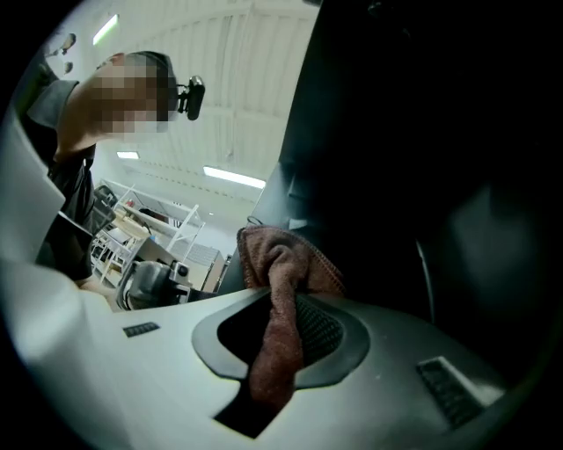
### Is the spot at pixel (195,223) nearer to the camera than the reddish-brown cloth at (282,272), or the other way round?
The reddish-brown cloth at (282,272)

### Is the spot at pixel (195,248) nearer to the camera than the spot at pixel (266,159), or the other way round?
The spot at pixel (266,159)

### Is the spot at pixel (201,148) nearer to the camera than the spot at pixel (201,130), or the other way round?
The spot at pixel (201,130)

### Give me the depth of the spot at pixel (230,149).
About 2.13m

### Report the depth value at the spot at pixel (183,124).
About 1.79m

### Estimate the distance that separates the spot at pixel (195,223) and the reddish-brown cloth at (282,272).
About 2.88m

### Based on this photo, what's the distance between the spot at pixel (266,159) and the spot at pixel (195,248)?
About 2.74m

